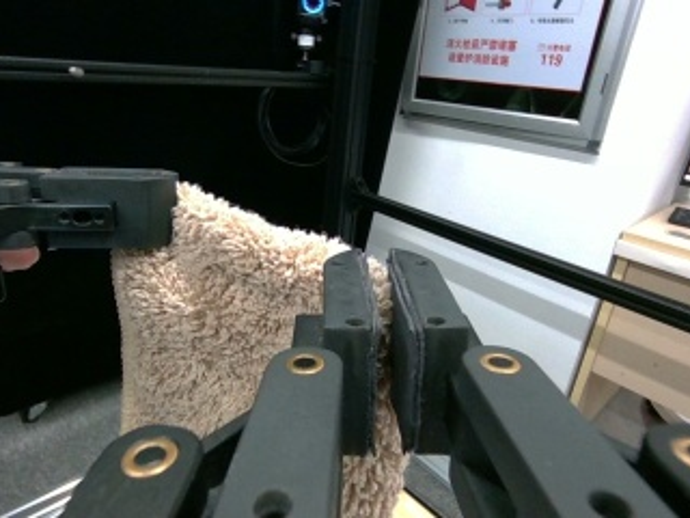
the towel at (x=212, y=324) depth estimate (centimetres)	16
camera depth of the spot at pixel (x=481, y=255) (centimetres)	148
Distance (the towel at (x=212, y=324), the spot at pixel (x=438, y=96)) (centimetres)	143
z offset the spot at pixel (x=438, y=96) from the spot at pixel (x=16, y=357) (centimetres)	20
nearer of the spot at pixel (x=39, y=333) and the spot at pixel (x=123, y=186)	spot at pixel (x=123, y=186)
